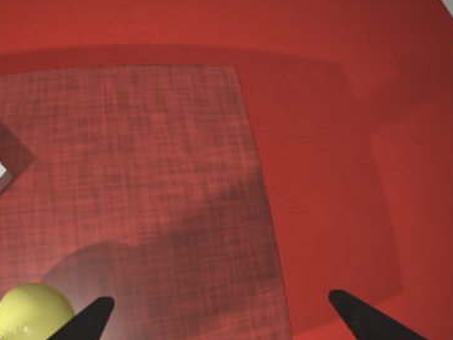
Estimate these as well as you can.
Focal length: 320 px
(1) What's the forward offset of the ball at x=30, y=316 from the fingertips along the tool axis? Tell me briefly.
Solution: About 1.7 in, forward only.
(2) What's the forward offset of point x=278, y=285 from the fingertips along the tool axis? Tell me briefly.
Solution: About 5.8 in, forward only.
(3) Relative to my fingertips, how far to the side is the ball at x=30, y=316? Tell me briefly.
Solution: Probably 4.2 in left.
